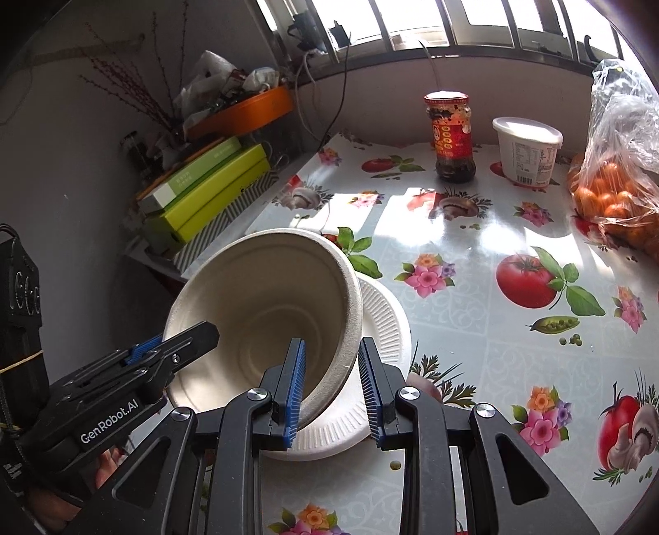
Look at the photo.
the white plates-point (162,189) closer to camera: The white plates
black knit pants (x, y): Can't see any black knit pants
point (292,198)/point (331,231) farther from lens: Point (292,198)
